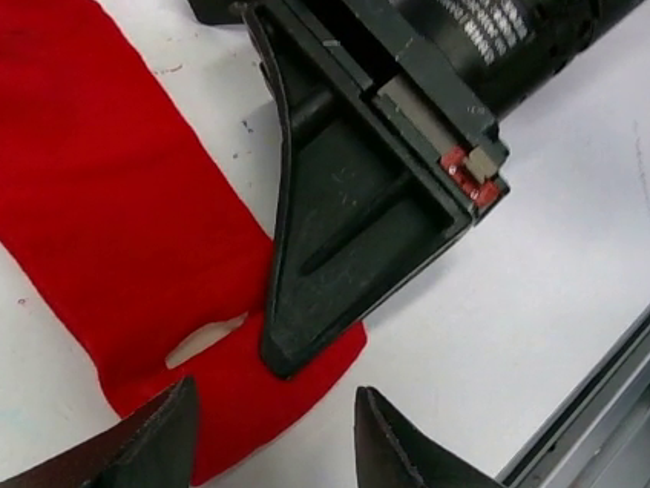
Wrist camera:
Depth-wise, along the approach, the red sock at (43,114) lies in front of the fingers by 10.8 cm.
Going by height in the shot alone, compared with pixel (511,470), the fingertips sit higher.
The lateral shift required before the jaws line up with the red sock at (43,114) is 8.5 cm left.
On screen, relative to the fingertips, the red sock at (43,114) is higher.
